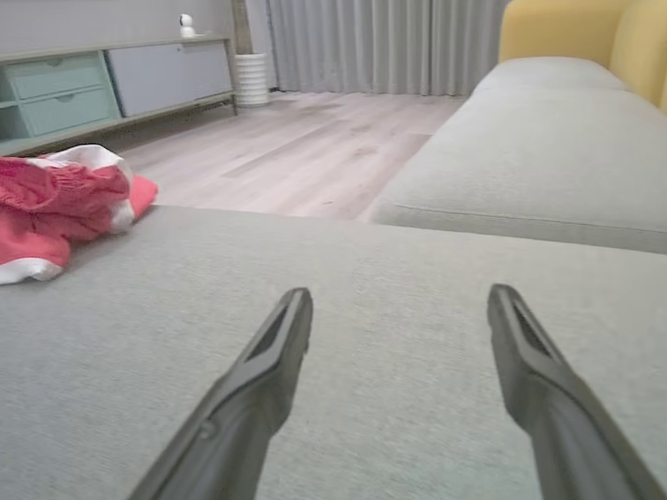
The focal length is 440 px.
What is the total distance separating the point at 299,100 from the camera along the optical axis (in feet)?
12.028

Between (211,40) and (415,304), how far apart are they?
117.73 inches

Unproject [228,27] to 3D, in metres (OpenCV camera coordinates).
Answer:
(-0.788, -1.699, 3.491)

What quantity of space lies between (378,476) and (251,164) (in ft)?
6.433

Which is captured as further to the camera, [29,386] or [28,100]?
[28,100]

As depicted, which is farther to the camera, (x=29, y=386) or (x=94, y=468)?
(x=29, y=386)

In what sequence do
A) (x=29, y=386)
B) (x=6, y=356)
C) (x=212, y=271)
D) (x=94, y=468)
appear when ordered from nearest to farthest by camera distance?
(x=94, y=468) < (x=29, y=386) < (x=6, y=356) < (x=212, y=271)

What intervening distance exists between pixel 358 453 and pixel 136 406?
0.414ft

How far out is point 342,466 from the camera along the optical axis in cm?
19.6

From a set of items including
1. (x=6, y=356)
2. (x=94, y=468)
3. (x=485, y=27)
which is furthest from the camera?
(x=485, y=27)

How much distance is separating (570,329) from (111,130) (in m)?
2.929

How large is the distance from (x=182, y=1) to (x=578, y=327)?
3492mm

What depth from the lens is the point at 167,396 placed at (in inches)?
9.78

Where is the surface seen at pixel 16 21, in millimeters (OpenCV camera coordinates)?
(-1482, -1073, 2218)

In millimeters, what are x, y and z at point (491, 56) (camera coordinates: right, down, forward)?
(1241, -1524, 3324)

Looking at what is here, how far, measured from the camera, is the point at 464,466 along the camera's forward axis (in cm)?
18.6

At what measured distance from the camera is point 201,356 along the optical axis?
0.273 meters

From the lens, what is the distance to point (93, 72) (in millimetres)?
2195

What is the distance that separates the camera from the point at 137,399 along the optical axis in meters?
0.250

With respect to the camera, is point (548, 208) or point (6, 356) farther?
point (548, 208)

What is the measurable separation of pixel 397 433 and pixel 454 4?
3.774 m

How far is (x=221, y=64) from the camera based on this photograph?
295.5 cm

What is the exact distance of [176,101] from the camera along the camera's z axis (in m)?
2.658
